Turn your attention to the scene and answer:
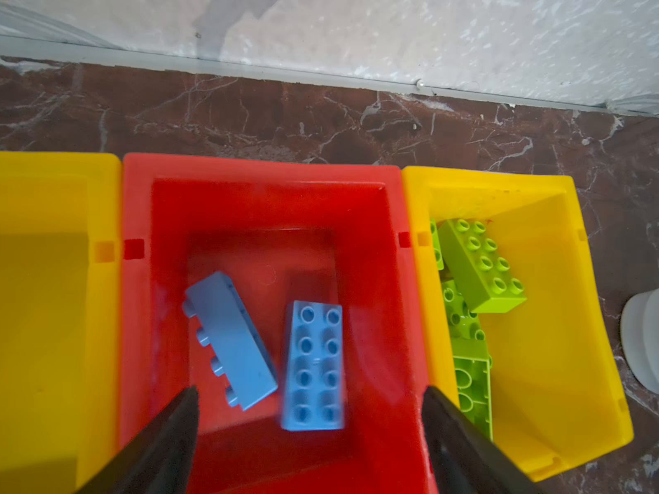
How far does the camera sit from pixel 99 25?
0.175m

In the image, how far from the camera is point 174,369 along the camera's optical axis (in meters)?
0.121

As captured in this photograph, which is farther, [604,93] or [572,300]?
[604,93]

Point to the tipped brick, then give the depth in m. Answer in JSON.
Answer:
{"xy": [232, 339], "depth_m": 0.140}

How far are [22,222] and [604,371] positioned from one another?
0.311 metres

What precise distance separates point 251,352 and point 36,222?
12.3 centimetres

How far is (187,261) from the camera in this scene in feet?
0.537

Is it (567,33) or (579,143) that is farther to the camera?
(579,143)

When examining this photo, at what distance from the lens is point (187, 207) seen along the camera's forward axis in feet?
0.422

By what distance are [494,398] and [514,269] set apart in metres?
0.097

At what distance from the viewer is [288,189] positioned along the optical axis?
0.124 meters

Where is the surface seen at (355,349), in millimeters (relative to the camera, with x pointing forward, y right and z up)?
(173, 15, -59)

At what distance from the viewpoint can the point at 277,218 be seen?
0.550ft

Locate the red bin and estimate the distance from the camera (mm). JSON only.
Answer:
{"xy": [258, 171], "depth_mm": 114}

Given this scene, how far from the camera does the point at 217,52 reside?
21.0cm

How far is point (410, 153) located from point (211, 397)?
22.4 cm

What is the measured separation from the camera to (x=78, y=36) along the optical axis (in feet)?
0.585

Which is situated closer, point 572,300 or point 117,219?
point 117,219

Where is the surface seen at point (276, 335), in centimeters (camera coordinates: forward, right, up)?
(17.7, -3.5, -5.4)

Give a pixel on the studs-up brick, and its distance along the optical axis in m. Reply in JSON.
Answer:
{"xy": [314, 363], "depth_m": 0.152}
